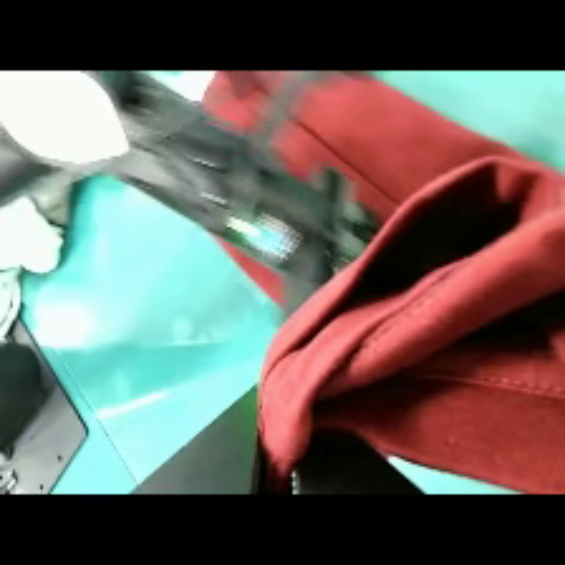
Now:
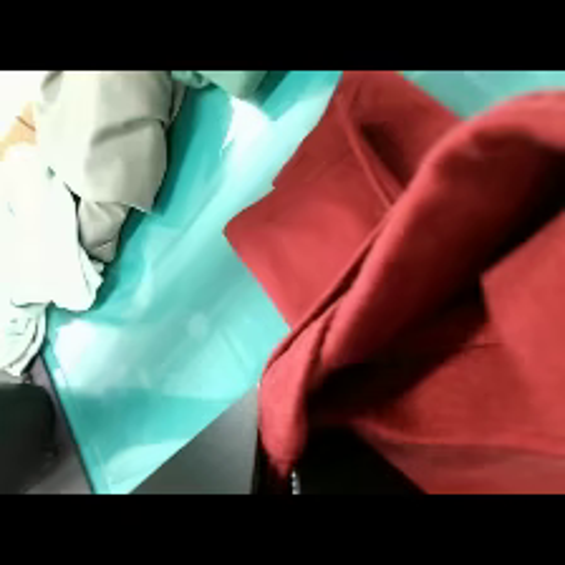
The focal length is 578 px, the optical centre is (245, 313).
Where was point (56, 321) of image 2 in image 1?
[29, 288]
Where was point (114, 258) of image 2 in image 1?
[70, 221]
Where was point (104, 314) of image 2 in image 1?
[69, 271]
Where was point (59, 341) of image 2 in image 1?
[34, 305]
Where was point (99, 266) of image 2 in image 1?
[58, 229]
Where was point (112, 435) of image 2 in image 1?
[89, 368]
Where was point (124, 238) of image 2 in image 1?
[76, 204]
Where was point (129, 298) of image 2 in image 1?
[88, 253]
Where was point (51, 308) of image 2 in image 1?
[24, 279]
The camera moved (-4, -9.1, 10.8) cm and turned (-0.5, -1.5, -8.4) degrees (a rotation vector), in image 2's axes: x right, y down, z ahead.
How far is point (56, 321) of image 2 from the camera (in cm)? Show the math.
Match in image 1: (29, 288)
Lens distortion: small
Without the rotation = (29, 288) rotated by (0.5, 1.5, 8.4) degrees = (52, 253)
Shift in y = 253 - 321 = -68 px
Pixels from centre = 253 - 313 = -60 px
Depth = (focal length * move down - pixels from centre * move ahead) / shift = (578 * (-9.1) - (-60) * 10.8) / (-68) = (-5259.8 - (-648)) / (-68) = -4611.8 / (-68) = 67.8 cm
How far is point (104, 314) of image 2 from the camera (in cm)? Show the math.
Match in image 1: (69, 271)
Lens distortion: small
Without the rotation = (69, 271) rotated by (0.5, 1.5, 8.4) degrees = (94, 242)
Shift in y = 242 - 314 = -72 px
Pixels from centre = 242 - 313 = -71 px
Depth = (focal length * move down - pixels from centre * move ahead) / shift = (578 * (-9.1) - (-71) * 10.8) / (-72) = (-5259.8 - (-766.8)) / (-72) = -4493 / (-72) = 62.4 cm
